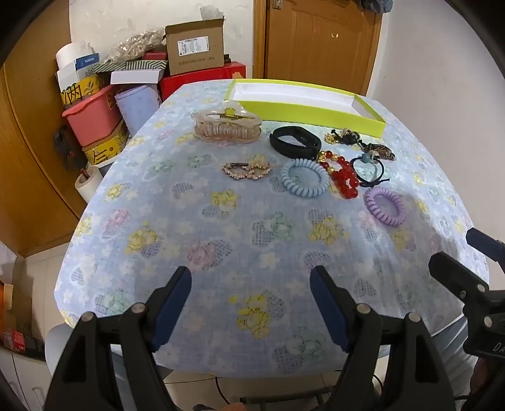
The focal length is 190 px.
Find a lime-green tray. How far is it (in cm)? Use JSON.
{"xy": [277, 92], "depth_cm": 35.6}
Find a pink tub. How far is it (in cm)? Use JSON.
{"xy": [98, 117], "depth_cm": 53.2}
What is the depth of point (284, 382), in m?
0.09
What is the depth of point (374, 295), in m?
0.12
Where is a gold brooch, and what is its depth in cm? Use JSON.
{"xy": [255, 170], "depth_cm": 20.1}
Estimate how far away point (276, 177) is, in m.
0.20
